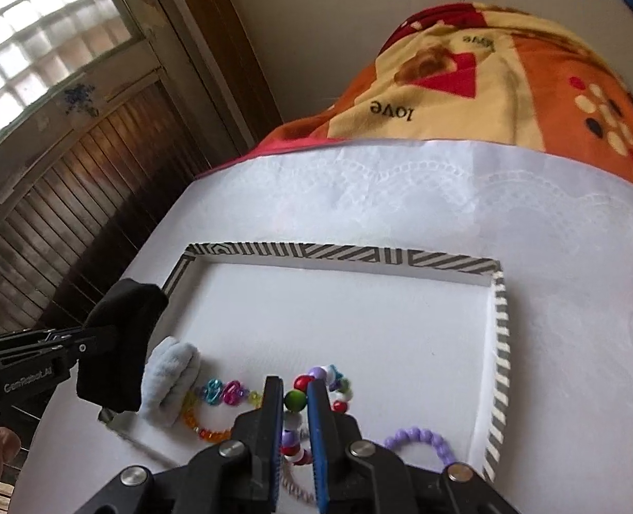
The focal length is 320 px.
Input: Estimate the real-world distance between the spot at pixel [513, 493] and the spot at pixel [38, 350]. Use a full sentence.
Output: The vector from the spot at pixel [513, 493] to the spot at pixel [38, 350] has a length of 32 centimetres.
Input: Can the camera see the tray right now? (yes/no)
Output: Yes.
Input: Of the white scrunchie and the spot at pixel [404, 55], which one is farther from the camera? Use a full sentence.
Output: Between the spot at pixel [404, 55] and the white scrunchie, the one lying at greater depth is the spot at pixel [404, 55].
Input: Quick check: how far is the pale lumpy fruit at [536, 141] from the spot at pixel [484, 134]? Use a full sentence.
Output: I'd need a view that shows the pale lumpy fruit, and this one doesn't.
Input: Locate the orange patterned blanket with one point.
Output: [485, 76]
